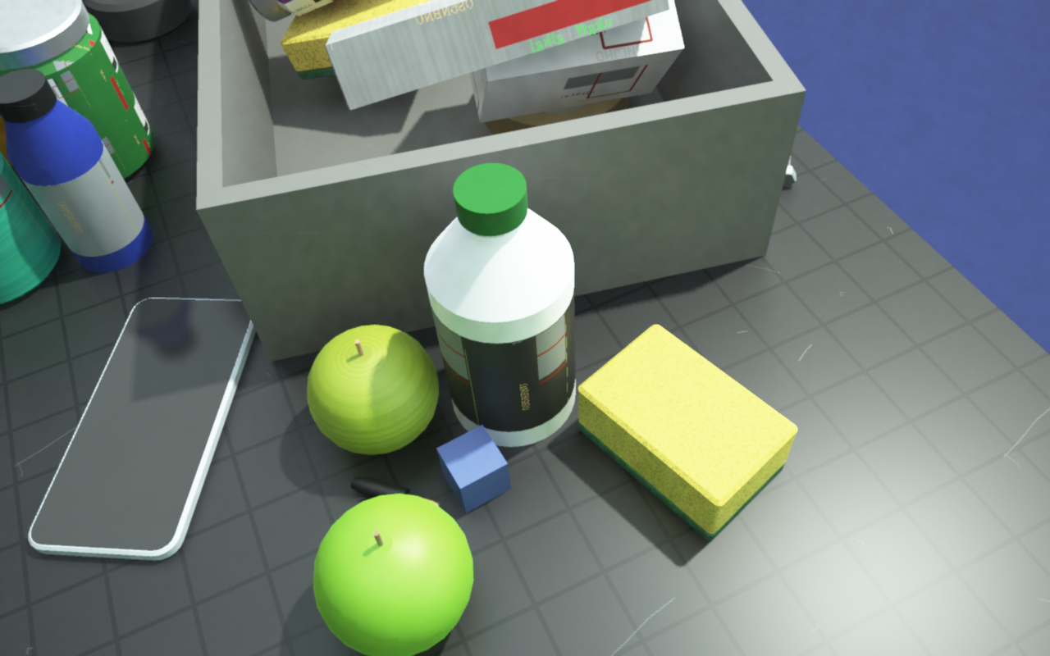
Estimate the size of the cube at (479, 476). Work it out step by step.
Real size ≈ 3.5 cm
Edge pixels: (458, 437), (491, 498)
Size in pixels = √((491 - 458)² + (498 - 437)²) = 69 px
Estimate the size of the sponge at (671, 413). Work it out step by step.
Real size ≈ 9.5 cm
Edge pixels: (610, 361), (760, 491)
Size in pixels = √((760 - 610)² + (491 - 361)²) = 198 px
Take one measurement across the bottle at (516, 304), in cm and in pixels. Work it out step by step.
Real size ≈ 6.4 cm
Edge pixels: (430, 306), (573, 303)
Size in pixels = √((573 - 430)² + (306 - 303)²) = 143 px
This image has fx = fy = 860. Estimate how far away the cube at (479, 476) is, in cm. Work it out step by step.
Distance from the camera = focal length × real size / size in pixels = 860 × 3.5 / 69 = 43.6 cm
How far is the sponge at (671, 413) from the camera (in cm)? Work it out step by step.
Distance from the camera = focal length × real size / size in pixels = 860 × 9.5 / 198 = 41.3 cm
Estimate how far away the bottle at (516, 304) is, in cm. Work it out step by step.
Distance from the camera = focal length × real size / size in pixels = 860 × 6.4 / 143 = 38.5 cm
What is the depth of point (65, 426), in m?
0.470
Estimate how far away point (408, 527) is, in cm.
35.5
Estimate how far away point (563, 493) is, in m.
0.429
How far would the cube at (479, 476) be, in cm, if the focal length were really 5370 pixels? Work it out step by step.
Distance from the camera = focal length × real size / size in pixels = 5370 × 3.5 / 69 = 272.4 cm
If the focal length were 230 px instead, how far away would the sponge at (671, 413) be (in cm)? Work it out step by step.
Distance from the camera = focal length × real size / size in pixels = 230 × 9.5 / 198 = 11.0 cm
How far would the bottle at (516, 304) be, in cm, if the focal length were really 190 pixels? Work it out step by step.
Distance from the camera = focal length × real size / size in pixels = 190 × 6.4 / 143 = 8.5 cm
